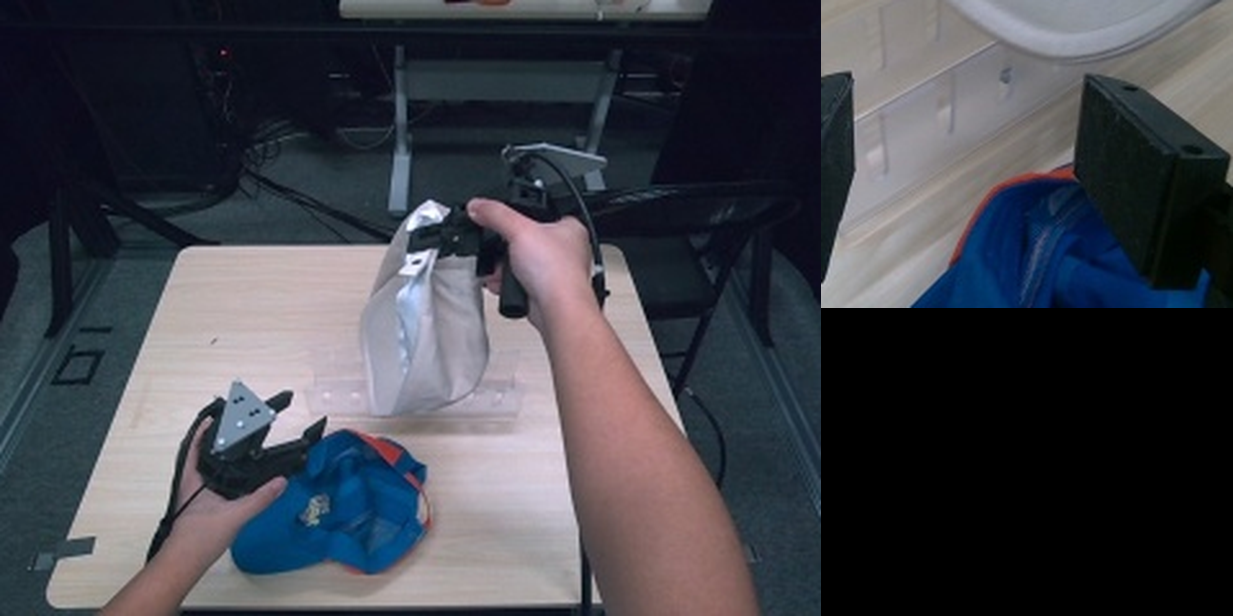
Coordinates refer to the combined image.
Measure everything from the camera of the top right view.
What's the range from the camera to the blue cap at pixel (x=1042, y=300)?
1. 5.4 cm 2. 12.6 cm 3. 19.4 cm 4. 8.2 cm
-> 3
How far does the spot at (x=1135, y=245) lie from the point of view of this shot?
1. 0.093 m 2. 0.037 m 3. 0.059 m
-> 1
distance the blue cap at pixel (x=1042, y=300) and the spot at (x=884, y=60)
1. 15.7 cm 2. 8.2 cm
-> 1
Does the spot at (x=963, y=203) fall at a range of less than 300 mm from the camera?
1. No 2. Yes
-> 2
